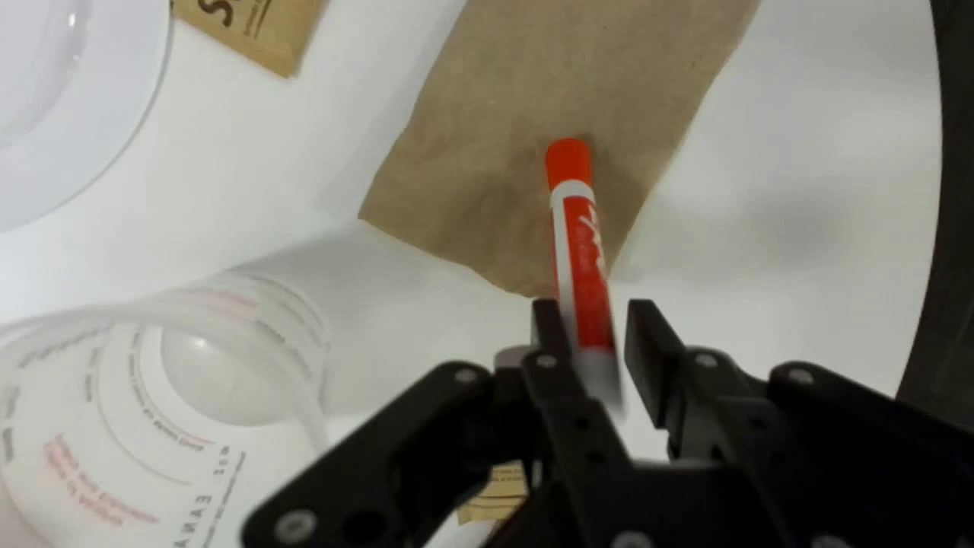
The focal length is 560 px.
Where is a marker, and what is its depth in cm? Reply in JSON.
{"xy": [585, 259], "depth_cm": 17.7}
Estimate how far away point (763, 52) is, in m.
0.24
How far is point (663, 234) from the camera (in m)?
0.25
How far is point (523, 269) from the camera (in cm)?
22.4
